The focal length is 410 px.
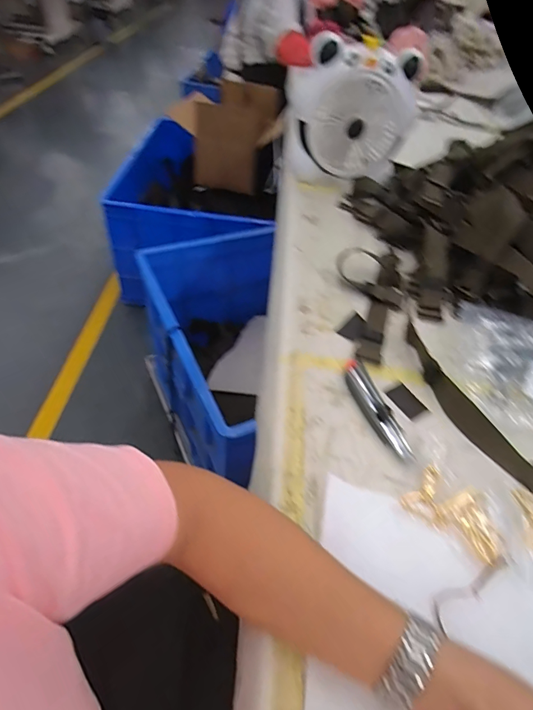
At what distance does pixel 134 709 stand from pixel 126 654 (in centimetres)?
4.5

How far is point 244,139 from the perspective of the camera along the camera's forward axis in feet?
5.513

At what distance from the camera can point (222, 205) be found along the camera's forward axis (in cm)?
182.4

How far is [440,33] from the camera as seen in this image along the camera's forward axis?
1807 mm

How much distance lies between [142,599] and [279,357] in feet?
1.079

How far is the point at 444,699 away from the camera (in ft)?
0.885

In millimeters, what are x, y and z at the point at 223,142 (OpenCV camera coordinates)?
(-180, -891, 1720)

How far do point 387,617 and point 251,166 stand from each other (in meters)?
1.721

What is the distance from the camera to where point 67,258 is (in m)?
2.023

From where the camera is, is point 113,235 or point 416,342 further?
point 113,235

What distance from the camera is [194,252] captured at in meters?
1.177

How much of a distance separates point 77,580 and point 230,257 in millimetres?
1074

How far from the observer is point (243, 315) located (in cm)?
136.0

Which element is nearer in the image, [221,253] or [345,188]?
[345,188]

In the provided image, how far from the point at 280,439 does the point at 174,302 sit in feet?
2.964

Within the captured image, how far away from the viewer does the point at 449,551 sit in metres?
0.409

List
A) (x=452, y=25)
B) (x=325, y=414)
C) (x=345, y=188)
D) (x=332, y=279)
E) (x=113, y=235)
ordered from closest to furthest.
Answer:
(x=325, y=414), (x=332, y=279), (x=345, y=188), (x=113, y=235), (x=452, y=25)

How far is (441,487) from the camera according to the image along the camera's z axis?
458 mm

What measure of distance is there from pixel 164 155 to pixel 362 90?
3.765 feet

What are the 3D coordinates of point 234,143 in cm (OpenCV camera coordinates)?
(-13.3, -88.5, 171.5)

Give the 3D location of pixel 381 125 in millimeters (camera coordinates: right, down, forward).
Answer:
(250, -501, 895)

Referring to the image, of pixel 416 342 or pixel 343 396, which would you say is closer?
pixel 343 396

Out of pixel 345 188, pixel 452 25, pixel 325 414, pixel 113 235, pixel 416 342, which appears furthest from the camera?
pixel 452 25
